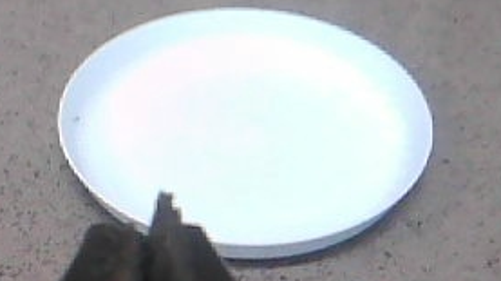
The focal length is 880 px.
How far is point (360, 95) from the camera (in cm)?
47.5
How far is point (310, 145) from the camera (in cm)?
45.1
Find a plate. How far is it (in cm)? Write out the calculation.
Pixel: (283, 131)
Opposite edges: (60, 134), (431, 134)
Apparent size = 431 - 60 = 371 px
Real size: about 18.0 cm
Distance = focal length * real size / apparent size = 880 * 18.0 / 371 = 42.7 cm
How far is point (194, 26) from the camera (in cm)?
51.3
